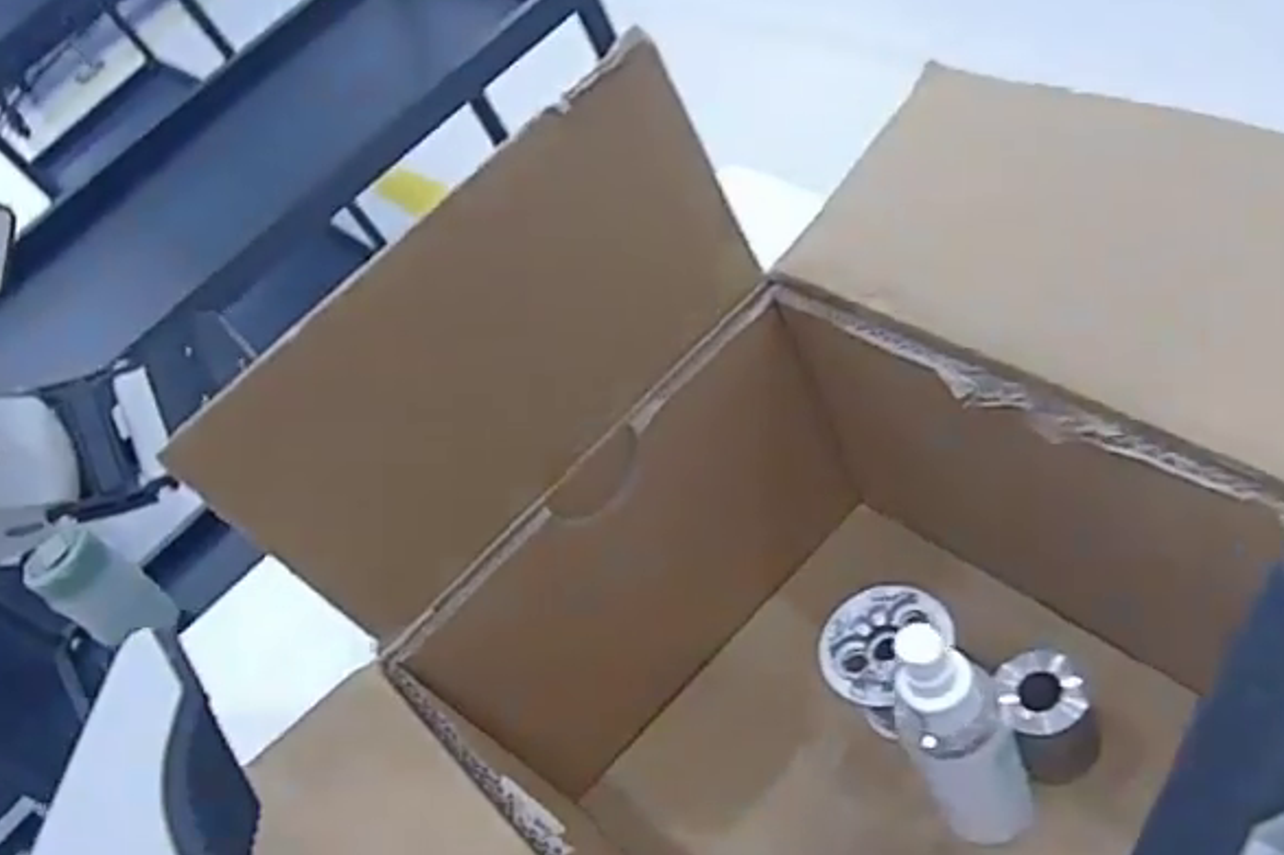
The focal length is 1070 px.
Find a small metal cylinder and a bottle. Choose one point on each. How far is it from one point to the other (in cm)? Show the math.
Small metal cylinder: pixel (1046, 703), depth ~ 43.0 cm
Bottle: pixel (950, 727), depth ~ 37.3 cm
Gap across the image ~ 5.1 cm
Depth gap = 43.0 - 37.3 = 5.7 cm
Total distance = sqrt(gap across the image**2 + depth gap**2) = sqrt(5.1**2 + 5.7**2) = 7.6 cm
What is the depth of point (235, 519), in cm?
37.8
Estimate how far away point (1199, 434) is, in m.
0.337
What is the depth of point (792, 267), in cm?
45.6
